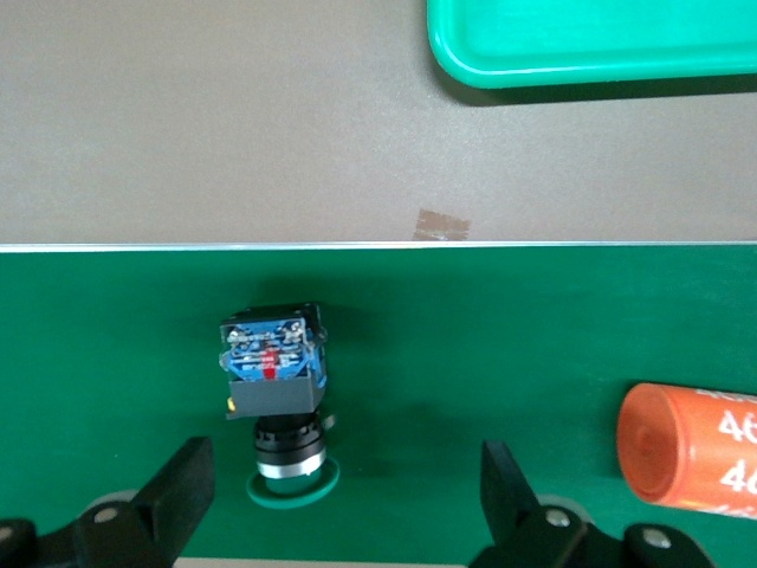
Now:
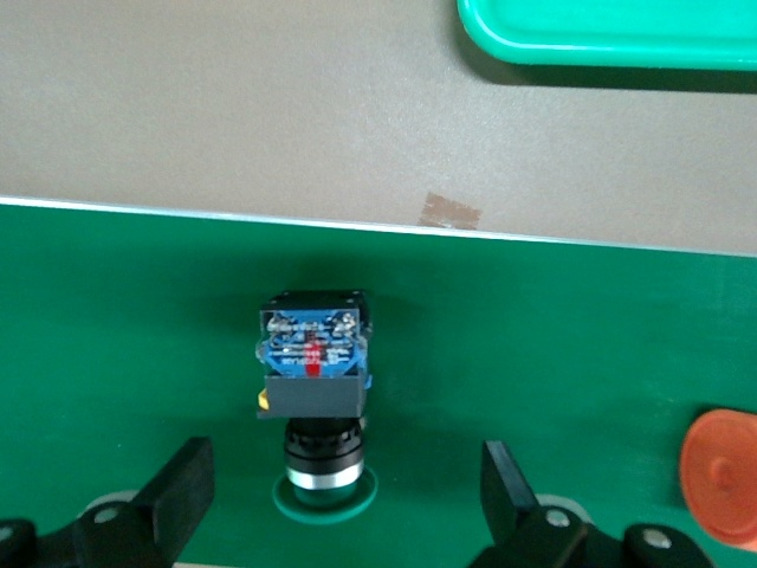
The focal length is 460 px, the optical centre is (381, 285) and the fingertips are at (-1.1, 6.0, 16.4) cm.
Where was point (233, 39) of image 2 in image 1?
[235, 88]
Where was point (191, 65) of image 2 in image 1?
[199, 114]
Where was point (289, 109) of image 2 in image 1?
[289, 145]
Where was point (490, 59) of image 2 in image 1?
[464, 86]
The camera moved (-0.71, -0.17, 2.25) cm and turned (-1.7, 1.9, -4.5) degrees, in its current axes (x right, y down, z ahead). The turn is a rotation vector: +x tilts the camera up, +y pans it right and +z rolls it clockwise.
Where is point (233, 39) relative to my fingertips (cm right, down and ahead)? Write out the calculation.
In image 1: (235, 88)
Lens distortion: small
Without the rotation = (235, 88) rotated by (1.7, -1.9, 4.5) degrees = (233, 58)
Disparity in y = 58 - 39 = 19 px
Pixels from centre = 58 - 285 = -227 px
Depth = (focal length × move down - pixels from centre × move ahead) / disparity = (460 × (-0.17) - (-227) × 2.25) / 19 = (-78.2 - (-510.75)) / 19 = 432.55 / 19 = 22.8 cm
Right of the camera ≈ -7.4 cm
Down from the camera ≈ -12.4 cm
Offset = (right, down, depth) - fingertips = (-7.4, -12.4, 22.8) - (-1.1, 6.0, 16.4) = (-6.3, -18.4, 6.4) cm
Would the fingertips close on that exact spot? no
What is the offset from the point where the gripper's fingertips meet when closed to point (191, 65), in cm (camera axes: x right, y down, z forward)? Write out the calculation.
In image 1: (199, 114)
Lens distortion: small
Without the rotation = (199, 114) rotated by (1.7, -1.9, 4.5) degrees = (194, 81)
Disparity in y = 81 - 65 = 16 px
Pixels from centre = 81 - 285 = -204 px
Depth = (focal length × move down - pixels from centre × move ahead) / disparity = (460 × (-0.17) - (-204) × 2.25) / 16 = (-78.2 - (-459)) / 16 = 380.8 / 16 = 23.8 cm
Right of the camera ≈ -10.0 cm
Down from the camera ≈ -11.6 cm
Offset = (right, down, depth) - fingertips = (-10.0, -11.6, 23.8) - (-1.1, 6.0, 16.4) = (-8.9, -17.6, 7.4) cm
Would the fingertips close on that exact spot? no
